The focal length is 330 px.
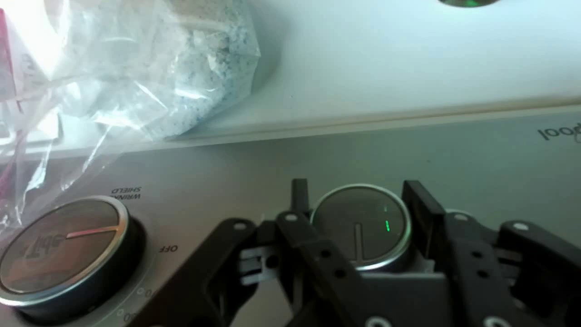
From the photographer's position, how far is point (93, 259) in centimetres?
16.1

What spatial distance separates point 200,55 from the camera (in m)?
0.23

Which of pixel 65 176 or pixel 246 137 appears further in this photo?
pixel 246 137

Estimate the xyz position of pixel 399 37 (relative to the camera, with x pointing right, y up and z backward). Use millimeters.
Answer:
(79, 94, -245)

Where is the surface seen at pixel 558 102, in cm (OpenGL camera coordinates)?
(19.0, 4.4, -23.9)

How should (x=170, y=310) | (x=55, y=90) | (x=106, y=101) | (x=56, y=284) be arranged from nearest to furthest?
1. (x=170, y=310)
2. (x=56, y=284)
3. (x=55, y=90)
4. (x=106, y=101)

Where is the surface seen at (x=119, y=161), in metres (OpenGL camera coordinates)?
(-0.135, 0.003, -0.259)

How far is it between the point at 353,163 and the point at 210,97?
0.12 m

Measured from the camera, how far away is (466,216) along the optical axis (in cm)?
12.8

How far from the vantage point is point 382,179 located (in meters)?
0.20

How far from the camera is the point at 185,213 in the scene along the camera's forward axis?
0.20m

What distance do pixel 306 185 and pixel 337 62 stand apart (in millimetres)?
135

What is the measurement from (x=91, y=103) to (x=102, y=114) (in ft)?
0.04

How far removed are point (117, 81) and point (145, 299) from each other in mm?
164

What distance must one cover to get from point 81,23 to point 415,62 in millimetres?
236

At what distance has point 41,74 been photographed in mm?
229

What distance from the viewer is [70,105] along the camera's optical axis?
0.822 ft

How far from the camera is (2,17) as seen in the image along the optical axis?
225 mm

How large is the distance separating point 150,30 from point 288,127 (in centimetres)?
12.3

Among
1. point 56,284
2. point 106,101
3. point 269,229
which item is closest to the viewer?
point 269,229

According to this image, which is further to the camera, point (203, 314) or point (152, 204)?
point (152, 204)

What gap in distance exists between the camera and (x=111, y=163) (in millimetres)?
258

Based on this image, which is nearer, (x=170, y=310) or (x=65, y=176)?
(x=170, y=310)
